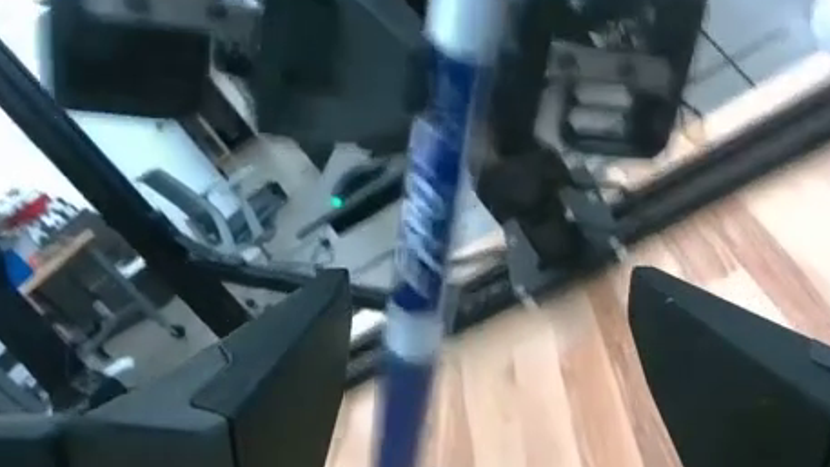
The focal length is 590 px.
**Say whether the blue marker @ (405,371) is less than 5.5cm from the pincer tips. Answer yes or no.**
yes

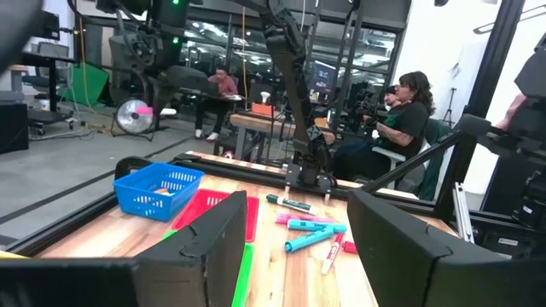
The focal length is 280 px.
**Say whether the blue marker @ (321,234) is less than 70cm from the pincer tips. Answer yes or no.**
yes

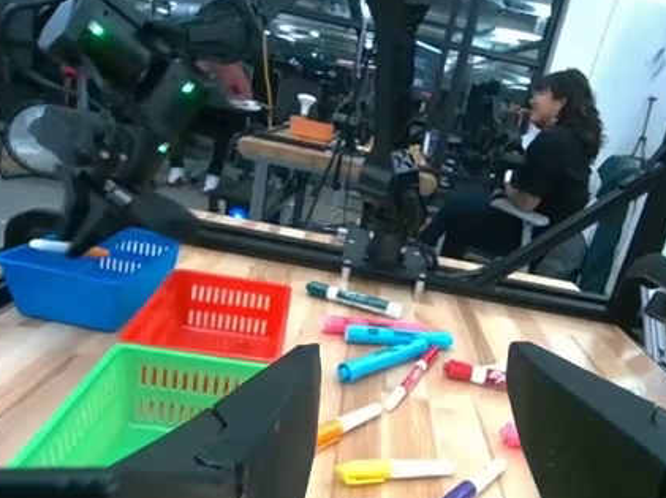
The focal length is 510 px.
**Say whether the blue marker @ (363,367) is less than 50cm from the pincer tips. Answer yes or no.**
yes

